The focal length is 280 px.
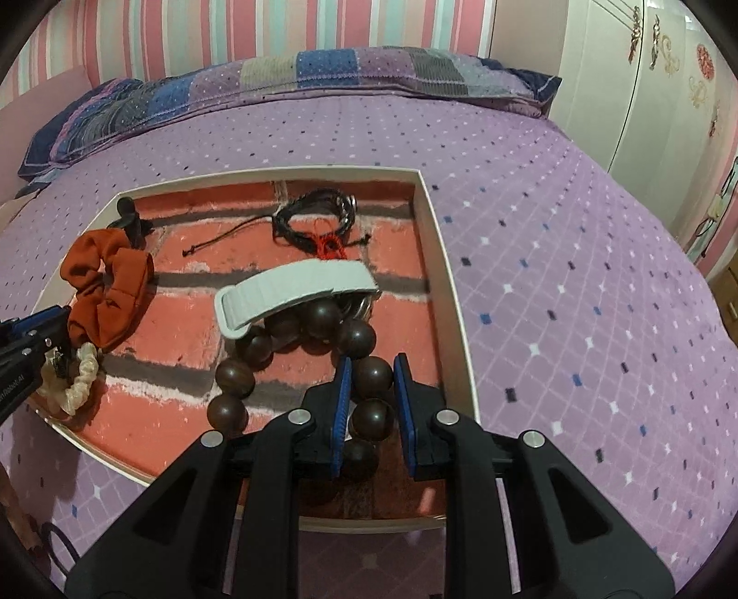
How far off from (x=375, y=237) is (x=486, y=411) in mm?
143

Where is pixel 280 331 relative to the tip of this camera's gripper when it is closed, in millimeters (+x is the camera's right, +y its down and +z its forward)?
(-44, -18, 3)

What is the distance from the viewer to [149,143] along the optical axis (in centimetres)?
45.7

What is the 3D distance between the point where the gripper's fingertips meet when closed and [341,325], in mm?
26

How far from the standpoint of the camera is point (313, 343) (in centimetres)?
15.1

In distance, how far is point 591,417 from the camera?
0.389 ft

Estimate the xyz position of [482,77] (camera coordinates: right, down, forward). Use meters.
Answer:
(0.362, -0.685, 0.655)

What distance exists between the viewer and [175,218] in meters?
0.23

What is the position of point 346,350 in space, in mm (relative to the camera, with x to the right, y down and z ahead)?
(-10, 26, 127)

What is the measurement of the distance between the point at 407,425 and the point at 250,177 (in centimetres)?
23.6

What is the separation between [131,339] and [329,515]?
0.540ft

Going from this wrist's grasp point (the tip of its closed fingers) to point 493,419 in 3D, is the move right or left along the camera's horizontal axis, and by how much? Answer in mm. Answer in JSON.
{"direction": "right", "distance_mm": 62}

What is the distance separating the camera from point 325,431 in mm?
71

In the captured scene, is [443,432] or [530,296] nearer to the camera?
[443,432]

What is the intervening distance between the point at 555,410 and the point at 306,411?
0.14m

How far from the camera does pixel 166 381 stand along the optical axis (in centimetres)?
12.8

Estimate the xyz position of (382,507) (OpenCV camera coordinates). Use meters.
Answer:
(0.006, 0.092, 0.098)

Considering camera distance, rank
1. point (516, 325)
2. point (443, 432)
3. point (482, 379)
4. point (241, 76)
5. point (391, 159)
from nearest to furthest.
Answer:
point (443, 432)
point (482, 379)
point (516, 325)
point (391, 159)
point (241, 76)

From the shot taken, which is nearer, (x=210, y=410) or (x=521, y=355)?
(x=210, y=410)

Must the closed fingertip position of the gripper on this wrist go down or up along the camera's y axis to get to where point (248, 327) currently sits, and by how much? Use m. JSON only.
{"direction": "up", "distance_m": 0.022}

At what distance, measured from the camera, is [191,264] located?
0.19m

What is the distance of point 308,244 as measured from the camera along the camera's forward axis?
19.6 cm

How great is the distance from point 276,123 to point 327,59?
1.157 feet

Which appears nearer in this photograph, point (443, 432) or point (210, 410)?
point (443, 432)

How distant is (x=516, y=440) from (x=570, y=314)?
15.0 centimetres

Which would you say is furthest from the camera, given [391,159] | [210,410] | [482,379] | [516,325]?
[391,159]

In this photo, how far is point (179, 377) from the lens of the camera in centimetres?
13.1
